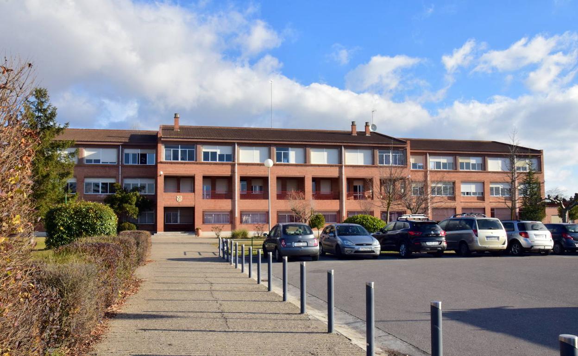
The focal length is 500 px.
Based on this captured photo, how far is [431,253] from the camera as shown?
22234 millimetres

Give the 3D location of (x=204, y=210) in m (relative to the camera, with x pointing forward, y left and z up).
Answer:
(48.69, 8.20, -3.18)

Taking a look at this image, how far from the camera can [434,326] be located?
13.8 feet

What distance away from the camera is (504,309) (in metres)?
8.77

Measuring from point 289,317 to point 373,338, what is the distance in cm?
256

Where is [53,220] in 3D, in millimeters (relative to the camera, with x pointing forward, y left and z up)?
(17281, 8135, -1467)

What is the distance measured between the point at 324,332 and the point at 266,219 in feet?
141

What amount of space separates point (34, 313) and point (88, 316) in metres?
1.56

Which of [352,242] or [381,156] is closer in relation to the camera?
[352,242]

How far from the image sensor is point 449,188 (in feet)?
184

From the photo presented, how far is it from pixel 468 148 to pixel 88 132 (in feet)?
142

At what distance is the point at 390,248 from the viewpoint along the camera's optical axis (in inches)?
835

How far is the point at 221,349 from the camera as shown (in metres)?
5.89

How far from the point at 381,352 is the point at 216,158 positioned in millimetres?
44060

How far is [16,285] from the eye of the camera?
3.46 m

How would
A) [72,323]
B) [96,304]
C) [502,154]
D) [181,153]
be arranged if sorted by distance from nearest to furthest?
[72,323], [96,304], [181,153], [502,154]

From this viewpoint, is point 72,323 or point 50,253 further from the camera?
point 50,253

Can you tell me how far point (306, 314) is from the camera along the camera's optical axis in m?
8.09

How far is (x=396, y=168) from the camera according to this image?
159ft

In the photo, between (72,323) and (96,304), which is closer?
(72,323)

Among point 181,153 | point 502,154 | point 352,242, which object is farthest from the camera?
point 502,154

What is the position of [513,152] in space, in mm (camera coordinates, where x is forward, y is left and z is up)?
(40594, -18243, 2090)

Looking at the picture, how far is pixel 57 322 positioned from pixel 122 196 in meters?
44.1
